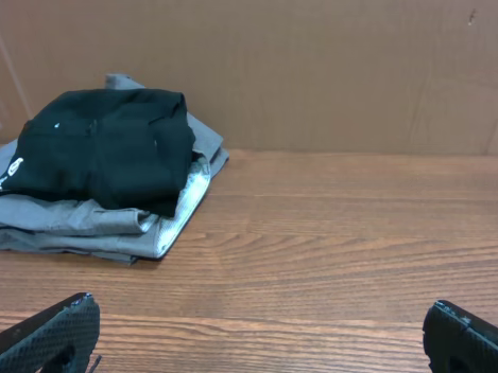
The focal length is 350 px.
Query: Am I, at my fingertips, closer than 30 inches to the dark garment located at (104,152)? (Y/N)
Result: Y
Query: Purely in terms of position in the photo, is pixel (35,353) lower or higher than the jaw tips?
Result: lower
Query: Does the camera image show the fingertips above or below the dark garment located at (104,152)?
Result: below
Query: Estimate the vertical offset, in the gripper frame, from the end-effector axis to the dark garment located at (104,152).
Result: 2.1 inches down
